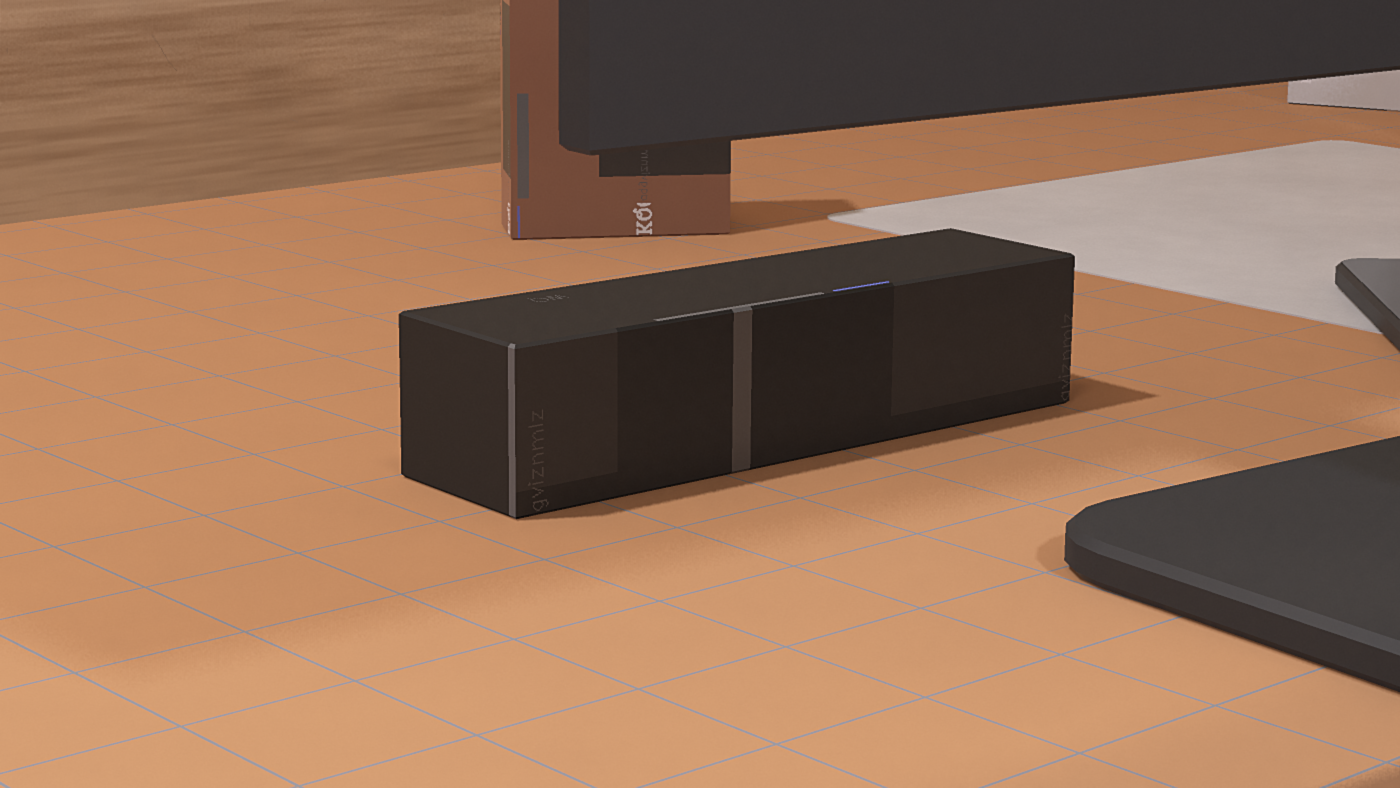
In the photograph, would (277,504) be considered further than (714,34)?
Yes

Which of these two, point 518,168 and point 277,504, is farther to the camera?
point 518,168

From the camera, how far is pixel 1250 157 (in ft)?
3.816

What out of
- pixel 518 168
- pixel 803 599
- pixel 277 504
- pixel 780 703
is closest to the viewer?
pixel 780 703

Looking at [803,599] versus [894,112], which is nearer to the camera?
[894,112]

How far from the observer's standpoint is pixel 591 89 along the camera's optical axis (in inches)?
16.48

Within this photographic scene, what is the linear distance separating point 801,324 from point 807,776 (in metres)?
0.213

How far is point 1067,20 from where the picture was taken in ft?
1.555

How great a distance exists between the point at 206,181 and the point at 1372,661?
2.566ft

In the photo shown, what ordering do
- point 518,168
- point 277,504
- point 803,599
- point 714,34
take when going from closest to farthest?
point 714,34
point 803,599
point 277,504
point 518,168

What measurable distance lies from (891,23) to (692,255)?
0.503m

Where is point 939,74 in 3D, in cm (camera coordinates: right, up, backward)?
(3.8, 5.1, -45.9)

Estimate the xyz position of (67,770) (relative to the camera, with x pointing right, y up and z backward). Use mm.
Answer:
(-109, -65, -494)

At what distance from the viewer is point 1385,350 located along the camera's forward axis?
822 mm

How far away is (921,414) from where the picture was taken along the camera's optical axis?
72.2 centimetres

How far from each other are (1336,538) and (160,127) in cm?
72.2

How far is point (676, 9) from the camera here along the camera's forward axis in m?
0.425

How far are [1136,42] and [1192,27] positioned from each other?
0.045 ft

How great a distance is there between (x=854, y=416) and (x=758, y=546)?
0.289ft

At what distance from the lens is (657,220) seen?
0.983 metres

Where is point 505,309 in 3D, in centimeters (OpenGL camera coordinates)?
(-4.6, 2.0, -67.3)

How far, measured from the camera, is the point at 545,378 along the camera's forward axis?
2.110 ft

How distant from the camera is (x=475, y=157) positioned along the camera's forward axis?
1325mm
